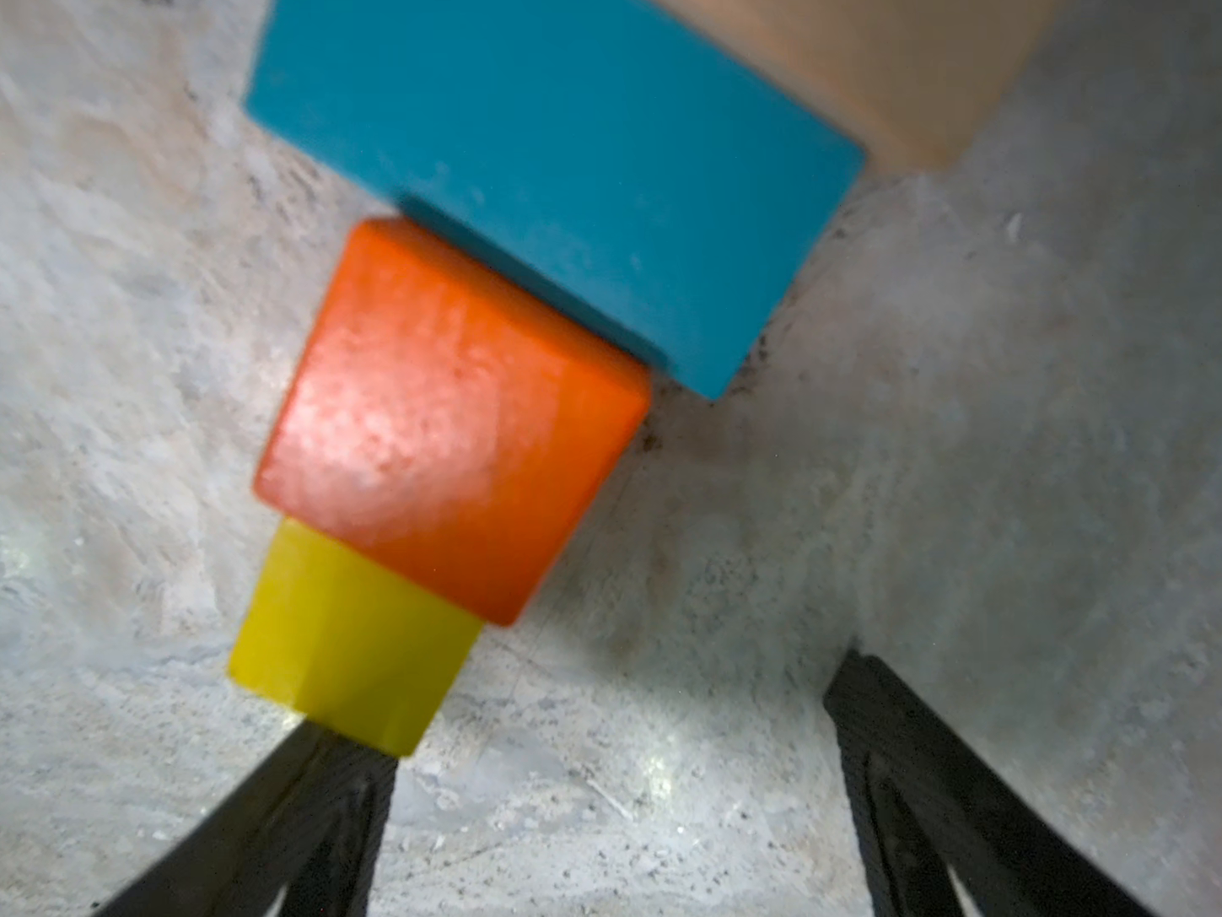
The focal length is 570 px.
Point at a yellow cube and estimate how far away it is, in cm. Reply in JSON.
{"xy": [347, 639], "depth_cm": 7.2}
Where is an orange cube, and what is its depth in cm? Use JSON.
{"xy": [442, 422], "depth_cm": 5.7}
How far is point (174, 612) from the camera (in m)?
0.095
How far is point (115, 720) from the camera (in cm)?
10.1
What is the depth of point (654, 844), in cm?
10.7
